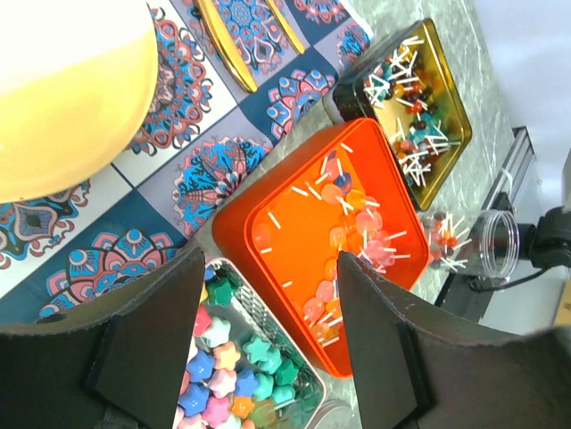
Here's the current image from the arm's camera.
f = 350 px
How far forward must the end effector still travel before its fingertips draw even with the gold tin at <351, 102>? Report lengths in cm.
23 cm
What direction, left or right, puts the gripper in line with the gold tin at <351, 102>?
right
